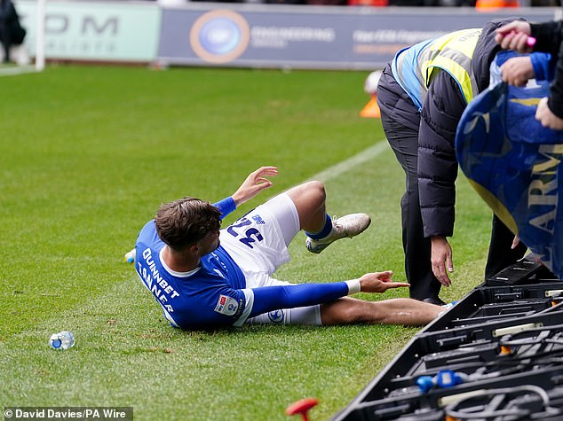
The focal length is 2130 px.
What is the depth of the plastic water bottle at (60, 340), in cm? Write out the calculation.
Endpoints: (48, 340), (74, 340)
Physical span: about 12.9 cm
Span in pixels = 74 - 48 = 26 px
Depth = focal length * physical span / span in pixels = 2130 * 12.9 / 26 = 1056.8 cm
